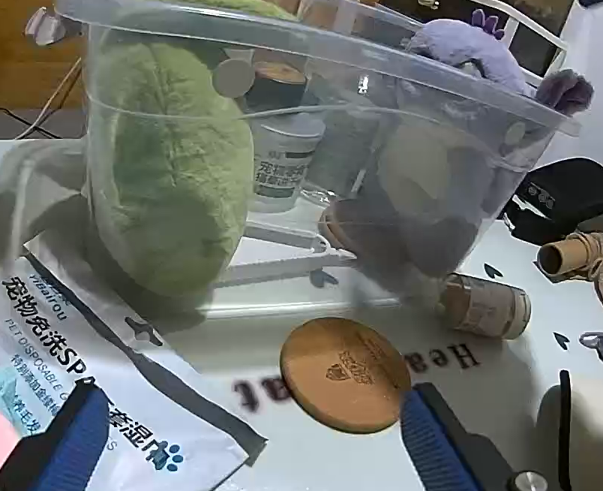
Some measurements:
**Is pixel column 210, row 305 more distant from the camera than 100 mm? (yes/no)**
yes

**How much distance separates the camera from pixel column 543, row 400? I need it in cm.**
It's roughly 35.8 cm from the lens.

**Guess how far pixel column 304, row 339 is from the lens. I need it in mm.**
322 mm, roughly.

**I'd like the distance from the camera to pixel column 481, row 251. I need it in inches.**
Approximately 21.0 in.

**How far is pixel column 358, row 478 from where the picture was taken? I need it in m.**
Roughly 0.252 m from the viewpoint.

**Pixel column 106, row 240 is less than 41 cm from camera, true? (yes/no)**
yes

